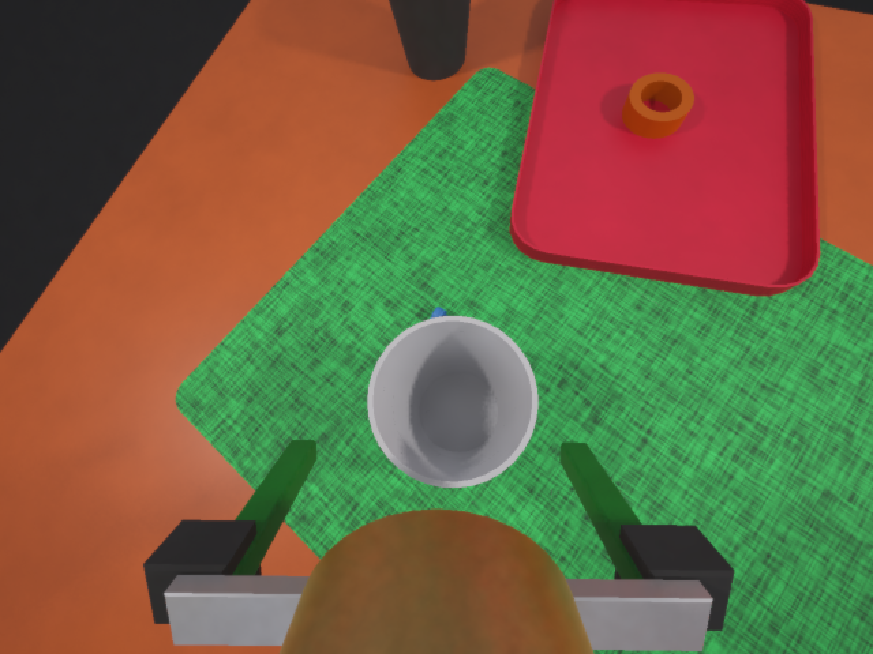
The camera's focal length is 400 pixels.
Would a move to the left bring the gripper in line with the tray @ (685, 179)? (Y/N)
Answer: N
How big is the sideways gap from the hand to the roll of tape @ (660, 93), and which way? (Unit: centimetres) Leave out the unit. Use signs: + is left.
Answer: -18.9
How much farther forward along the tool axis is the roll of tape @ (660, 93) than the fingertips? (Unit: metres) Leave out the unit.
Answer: 0.229
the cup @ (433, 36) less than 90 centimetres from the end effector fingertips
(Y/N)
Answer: Y
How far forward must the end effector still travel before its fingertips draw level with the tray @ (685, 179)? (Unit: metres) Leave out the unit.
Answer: 0.194
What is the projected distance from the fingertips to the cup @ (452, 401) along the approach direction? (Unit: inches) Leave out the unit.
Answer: 4.7
